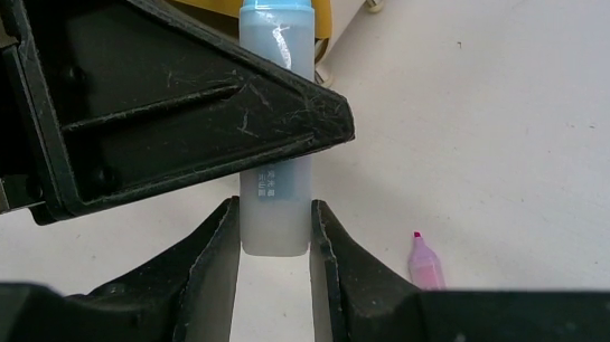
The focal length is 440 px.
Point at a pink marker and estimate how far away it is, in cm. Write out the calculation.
Position in the image: (424, 265)
Edges: (409, 263), (438, 259)
Size in pixels = √((438 − 409)² + (263 − 259)²) = 29 px
Physical size ≈ 2.2 cm
Depth = focal length × physical size ÷ size in pixels = 440 × 2.2 ÷ 29 = 33.4 cm
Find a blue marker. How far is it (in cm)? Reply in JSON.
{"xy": [275, 13], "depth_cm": 13.0}
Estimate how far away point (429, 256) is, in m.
0.343
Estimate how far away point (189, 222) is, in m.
0.425
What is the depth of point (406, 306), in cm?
4.0
